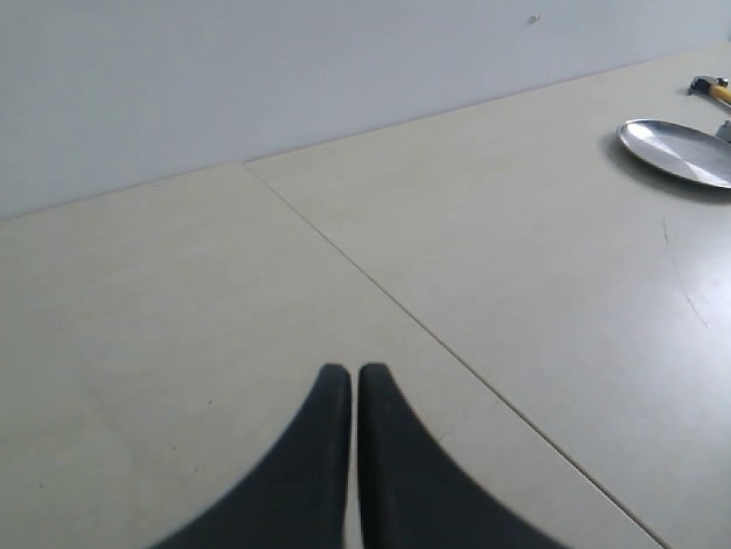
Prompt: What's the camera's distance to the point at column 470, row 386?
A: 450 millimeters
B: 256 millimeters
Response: A: 450 millimeters

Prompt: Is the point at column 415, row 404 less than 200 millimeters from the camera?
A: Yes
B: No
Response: B: No

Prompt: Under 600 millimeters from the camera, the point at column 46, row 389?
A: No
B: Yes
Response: B: Yes

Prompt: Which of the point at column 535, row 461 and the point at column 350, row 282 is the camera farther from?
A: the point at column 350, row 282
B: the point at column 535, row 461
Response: A: the point at column 350, row 282

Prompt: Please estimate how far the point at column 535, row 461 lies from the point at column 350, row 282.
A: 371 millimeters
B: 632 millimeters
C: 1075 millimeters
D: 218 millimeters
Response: D: 218 millimeters

